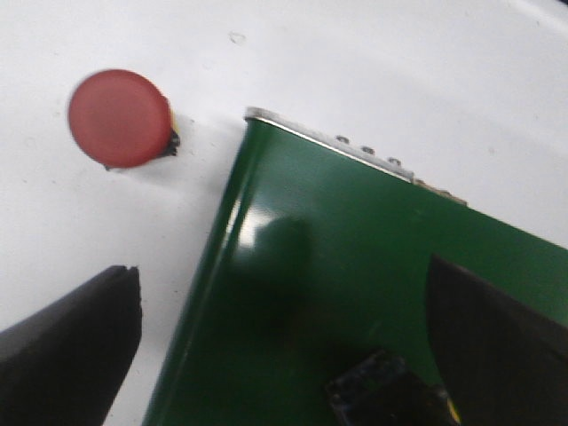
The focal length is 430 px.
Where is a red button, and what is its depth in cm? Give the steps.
Location: (119, 113)
Edge pixels: (119, 70), (119, 167)
Apparent span = 167 - 70 = 97 px
True span ≈ 3.8 cm
Distance from the camera = focal length * true span / apparent span = 430 * 3.8 / 97 = 16.8 cm
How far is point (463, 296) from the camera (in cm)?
9.4
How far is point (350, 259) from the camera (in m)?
0.20
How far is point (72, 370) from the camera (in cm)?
7.6
